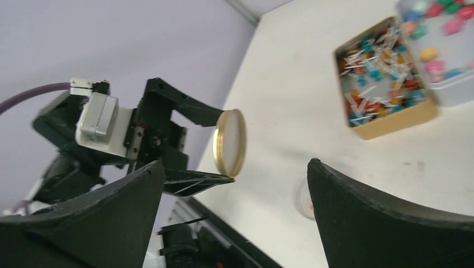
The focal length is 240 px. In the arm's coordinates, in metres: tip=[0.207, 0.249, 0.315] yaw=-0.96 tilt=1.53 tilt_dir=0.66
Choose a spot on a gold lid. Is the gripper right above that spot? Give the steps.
Gold lid: pixel (229, 144)
Going straight down, the gripper lands at: (405, 237)
Offset right in the picture ≈ -0.078 m
Offset up in the picture ≈ 0.080 m
Picture right, in the arm's axes = (cos(yaw), sin(yaw)) = (cos(-0.96), sin(-0.96)) = (0.574, -0.819)
Picture up, in the arm's axes = (-sin(yaw), cos(yaw)) = (0.819, 0.574)
Move = offset right * picture right + offset up * picture up = -0.078 * (0.574, -0.819) + 0.080 * (0.819, 0.574) = (0.021, 0.110) m
Goal = tip + move = (0.207, 0.249) + (0.021, 0.110) = (0.228, 0.359) m
Distance to move = sqrt(0.021^2 + 0.110^2) = 0.112 m
Lined up (within 0.02 m)? 0.112 >= 0.02, so no
